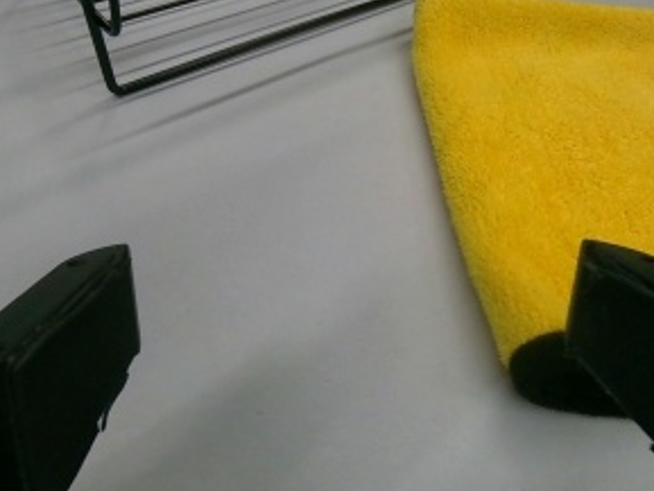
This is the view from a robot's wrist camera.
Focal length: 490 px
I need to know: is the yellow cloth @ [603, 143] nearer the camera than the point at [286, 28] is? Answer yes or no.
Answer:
Yes.
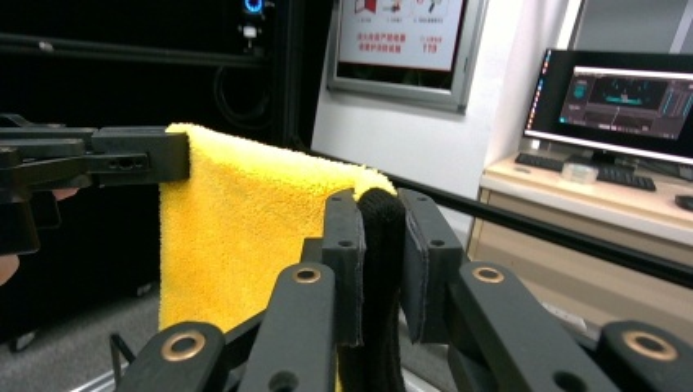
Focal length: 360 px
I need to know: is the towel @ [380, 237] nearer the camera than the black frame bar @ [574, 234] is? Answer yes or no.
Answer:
Yes.
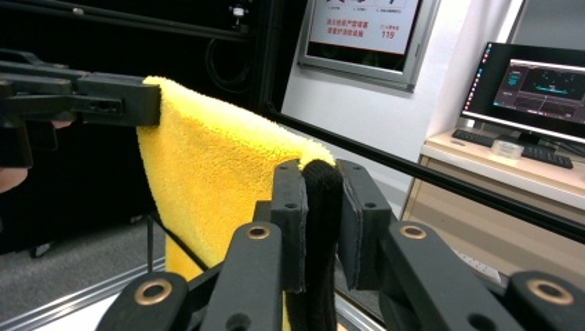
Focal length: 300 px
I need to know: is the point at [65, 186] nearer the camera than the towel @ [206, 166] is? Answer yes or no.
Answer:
No.
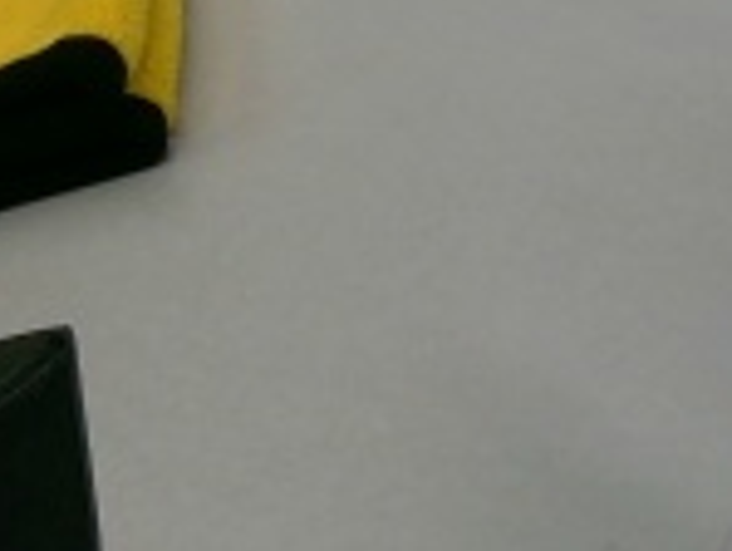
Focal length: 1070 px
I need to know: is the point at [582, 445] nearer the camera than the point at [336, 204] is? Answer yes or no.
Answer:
Yes.
